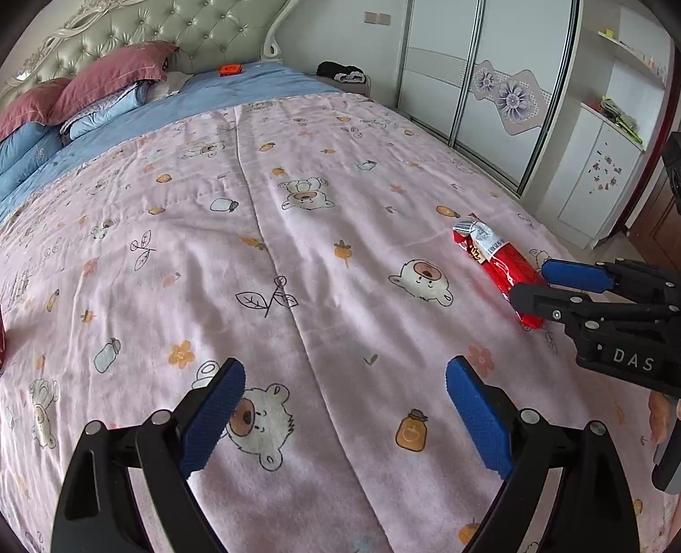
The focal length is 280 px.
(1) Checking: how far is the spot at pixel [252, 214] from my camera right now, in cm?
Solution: Somewhere near 21.3 cm.
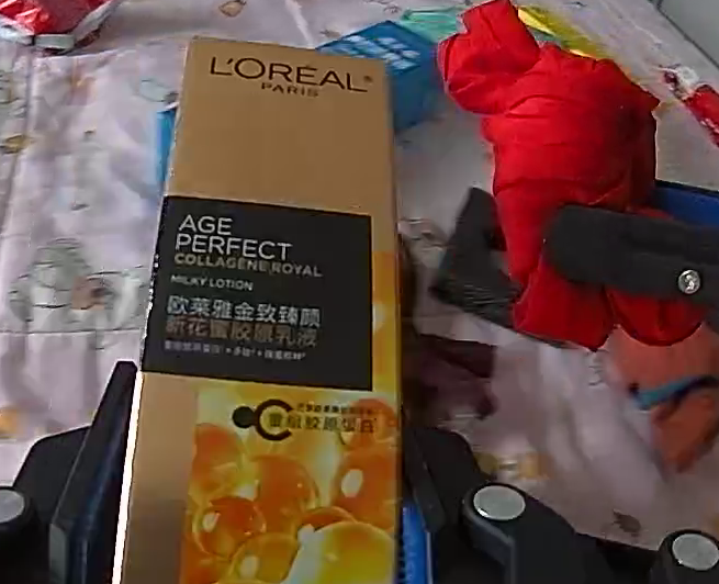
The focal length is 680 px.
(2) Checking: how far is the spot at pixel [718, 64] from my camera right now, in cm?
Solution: Somewhere near 163.4 cm.
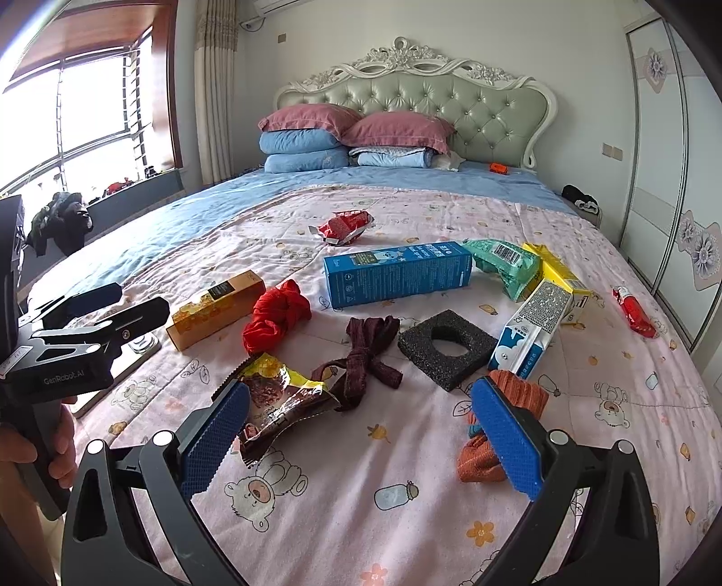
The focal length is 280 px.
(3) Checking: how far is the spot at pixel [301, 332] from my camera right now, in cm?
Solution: Somewhere near 28.0 cm.
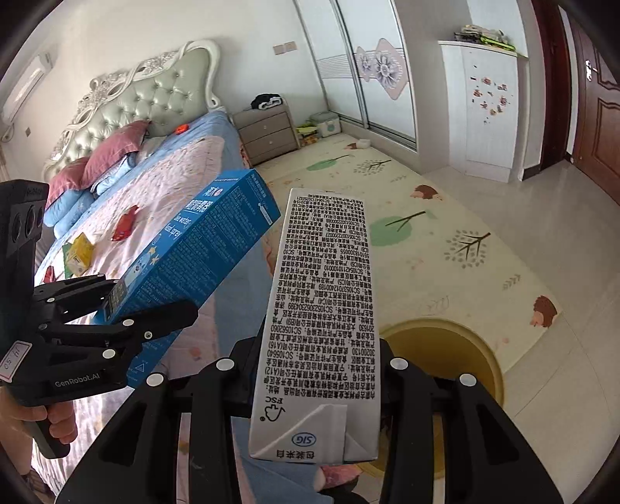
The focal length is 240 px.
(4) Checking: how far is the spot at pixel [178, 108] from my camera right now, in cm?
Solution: Somewhere near 140.8 cm.
